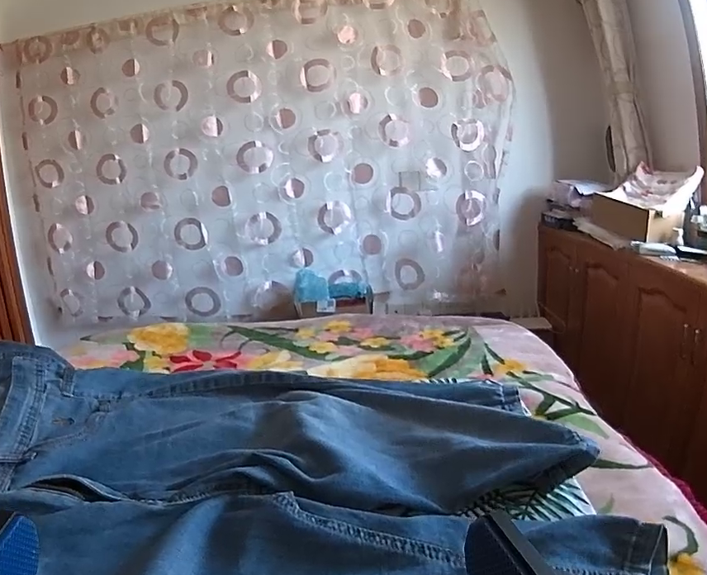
The estimated depth of pixel (97, 539) from the camera is 0.29 metres.
The vector from pixel (553, 53) to pixel (30, 452) has a length of 2.54 metres.
Comparing pixel (553, 53) and pixel (642, 344), the more distant object is pixel (553, 53).
The photo places pixel (97, 171) at a depth of 2.08 metres.
The range from the camera to pixel (30, 452) is 0.38 metres.
Measured from the camera, the farther of pixel (661, 461) and pixel (313, 130) is pixel (313, 130).
